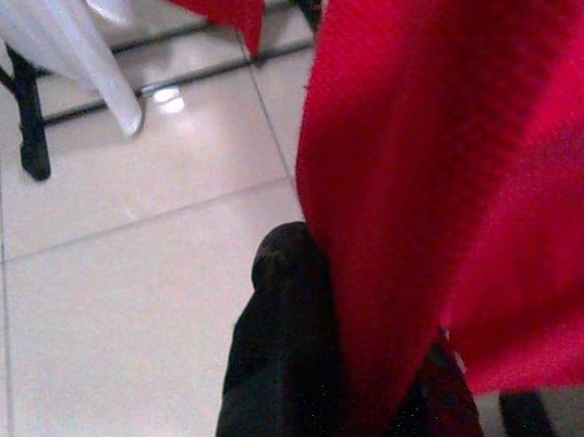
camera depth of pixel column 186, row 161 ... 850mm.
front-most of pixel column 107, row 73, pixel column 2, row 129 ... Pixel column 107, row 73.
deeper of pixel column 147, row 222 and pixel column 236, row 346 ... Pixel column 147, row 222.
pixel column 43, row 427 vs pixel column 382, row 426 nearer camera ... Pixel column 382, row 426.
